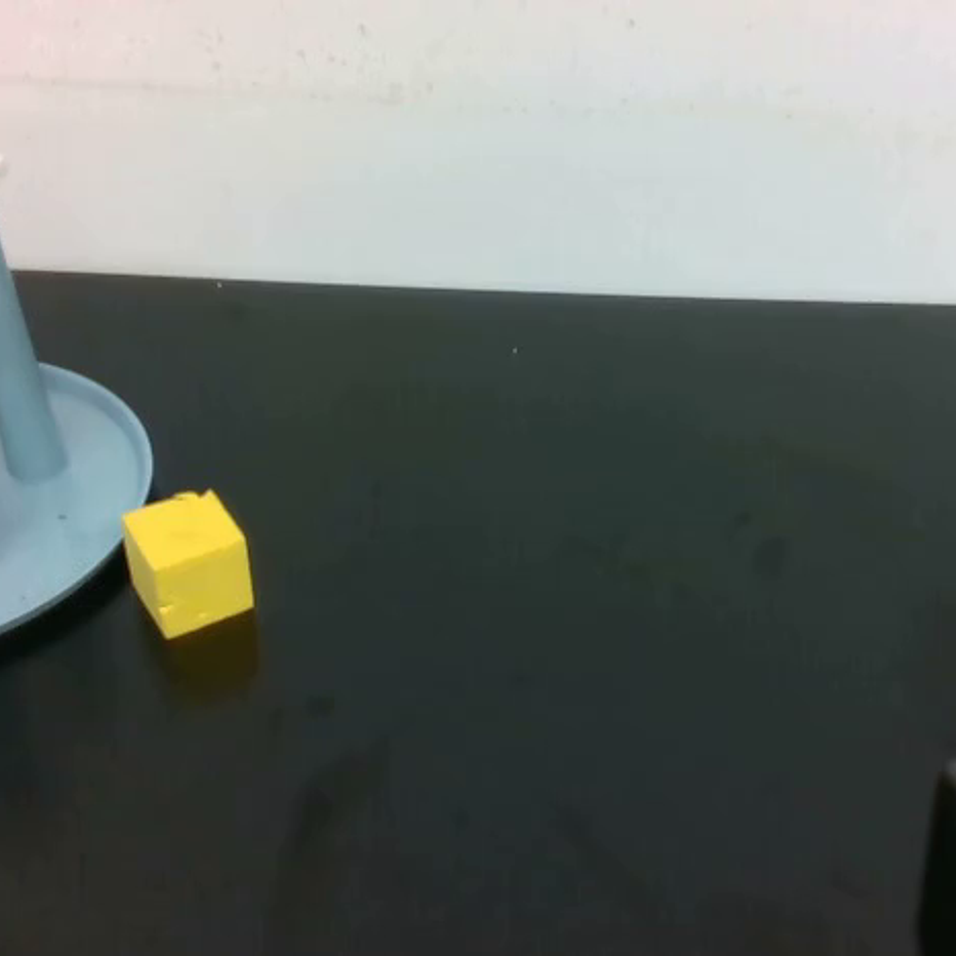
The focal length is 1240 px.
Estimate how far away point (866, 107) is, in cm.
50.3
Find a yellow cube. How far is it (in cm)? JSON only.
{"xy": [187, 552], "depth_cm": 36.8}
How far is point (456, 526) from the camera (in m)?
0.43
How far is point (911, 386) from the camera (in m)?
0.51
